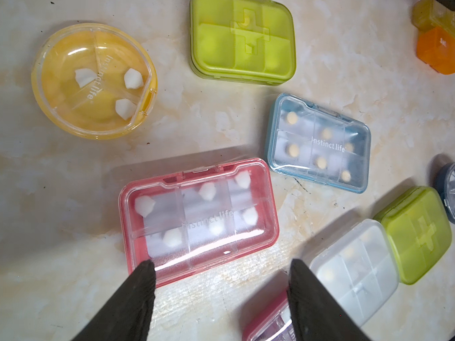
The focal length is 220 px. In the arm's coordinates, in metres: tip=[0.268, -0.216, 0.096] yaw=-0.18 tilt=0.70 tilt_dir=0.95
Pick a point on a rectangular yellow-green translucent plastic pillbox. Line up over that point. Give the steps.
Rectangular yellow-green translucent plastic pillbox: at (242, 27)
Going straight down, the gripper lands at: (185, 242)
Offset right in the image ≈ 0.046 m
Offset up in the image ≈ 0.162 m
Image right, in the arm's axes = (cos(yaw), sin(yaw)) = (cos(-0.18), sin(-0.18)) = (0.984, -0.179)
Image up, in the arm's axes = (-sin(yaw), cos(yaw)) = (0.179, 0.984)
Move = offset right · image right + offset up · image up = 0.046 · (0.984, -0.179) + 0.162 · (0.179, 0.984) = (0.074, 0.151) m
New position = tip + move = (0.268, -0.216) + (0.074, 0.151) = (0.342, -0.065) m
Length of the move = √(0.074² + 0.151²) = 0.168 m
Already lined up (within 0.02 m)? 0.168 ≥ 0.02, so no
